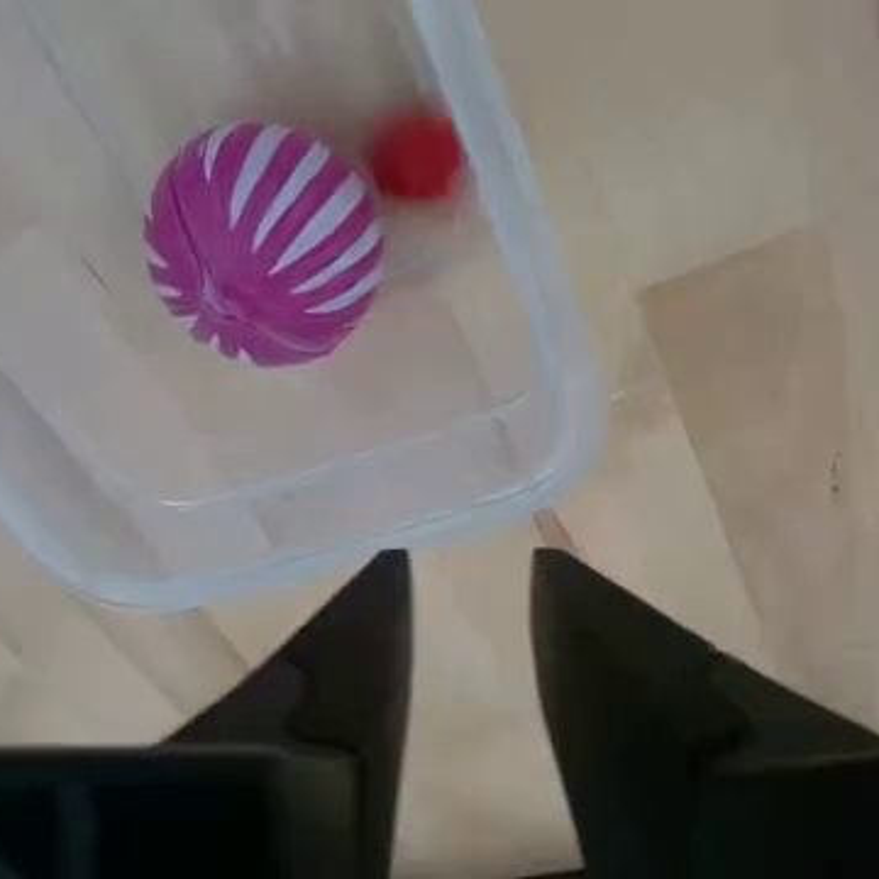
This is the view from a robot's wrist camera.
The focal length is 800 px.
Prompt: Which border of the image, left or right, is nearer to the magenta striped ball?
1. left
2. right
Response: 1

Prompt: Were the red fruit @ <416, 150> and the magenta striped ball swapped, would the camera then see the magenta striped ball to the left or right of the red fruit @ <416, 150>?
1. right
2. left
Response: 1

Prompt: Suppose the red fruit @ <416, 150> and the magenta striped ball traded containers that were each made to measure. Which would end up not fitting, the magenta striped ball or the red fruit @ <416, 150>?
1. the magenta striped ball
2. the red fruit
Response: 1

